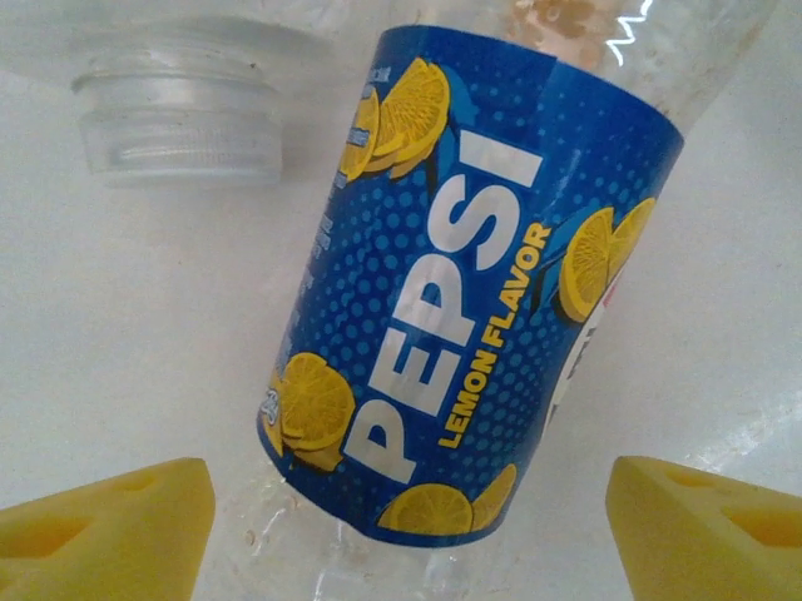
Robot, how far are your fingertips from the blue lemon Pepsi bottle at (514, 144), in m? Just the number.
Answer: 0.064
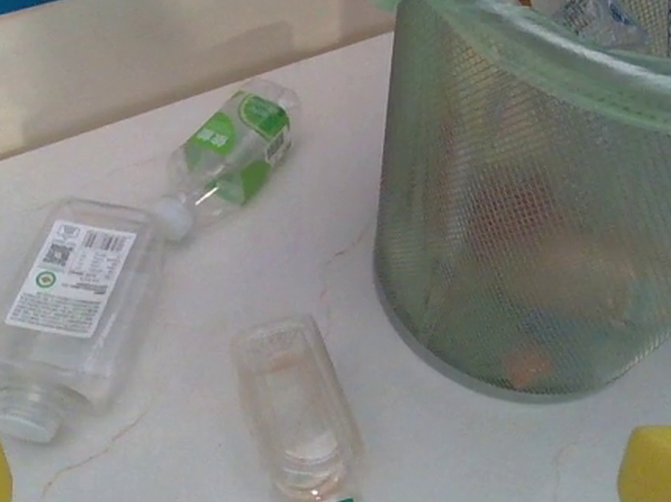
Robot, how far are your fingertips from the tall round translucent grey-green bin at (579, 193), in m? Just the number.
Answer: 0.197
